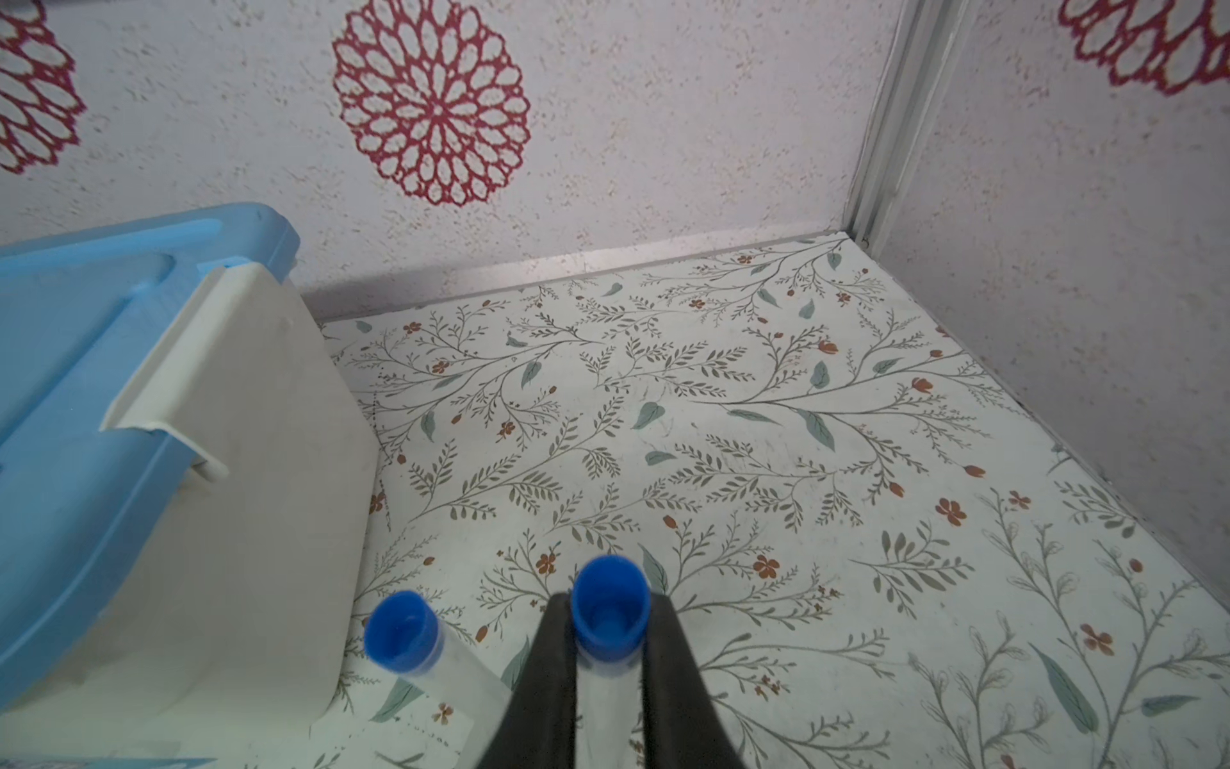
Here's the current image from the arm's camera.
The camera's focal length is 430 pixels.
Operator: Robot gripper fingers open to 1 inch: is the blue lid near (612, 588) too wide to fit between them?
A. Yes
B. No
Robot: B. No
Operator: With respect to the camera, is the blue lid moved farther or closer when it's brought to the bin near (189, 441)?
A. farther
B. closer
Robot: A. farther
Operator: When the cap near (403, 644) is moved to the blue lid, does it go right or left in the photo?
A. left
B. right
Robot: B. right
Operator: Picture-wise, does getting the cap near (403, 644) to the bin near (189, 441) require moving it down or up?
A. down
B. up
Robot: B. up
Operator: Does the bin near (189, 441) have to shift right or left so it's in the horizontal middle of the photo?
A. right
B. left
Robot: A. right
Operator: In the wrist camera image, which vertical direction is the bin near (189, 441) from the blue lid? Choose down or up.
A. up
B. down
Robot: A. up
